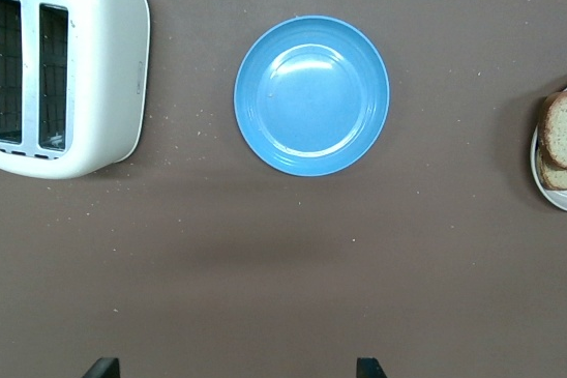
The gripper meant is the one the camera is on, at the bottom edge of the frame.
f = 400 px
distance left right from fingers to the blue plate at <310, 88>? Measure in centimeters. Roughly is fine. Measured left/right from the fingertips, the blue plate at <310, 88> sits 7 cm right.
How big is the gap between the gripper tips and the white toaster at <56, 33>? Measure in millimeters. The gap from the gripper tips to the white toaster at <56, 33> is around 378 mm.
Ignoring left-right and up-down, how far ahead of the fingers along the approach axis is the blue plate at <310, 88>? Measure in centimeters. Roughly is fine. Looking down the gripper's axis, the fingertips are behind the blue plate at <310, 88> by 38 cm.
